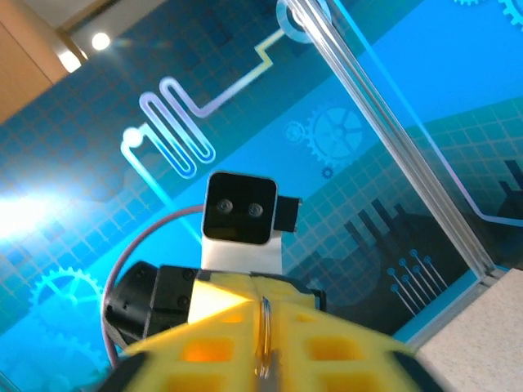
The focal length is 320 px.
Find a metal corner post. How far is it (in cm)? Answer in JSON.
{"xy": [325, 37], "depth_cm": 70.4}
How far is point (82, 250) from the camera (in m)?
0.69
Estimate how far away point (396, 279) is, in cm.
79.4
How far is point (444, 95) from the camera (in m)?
0.56
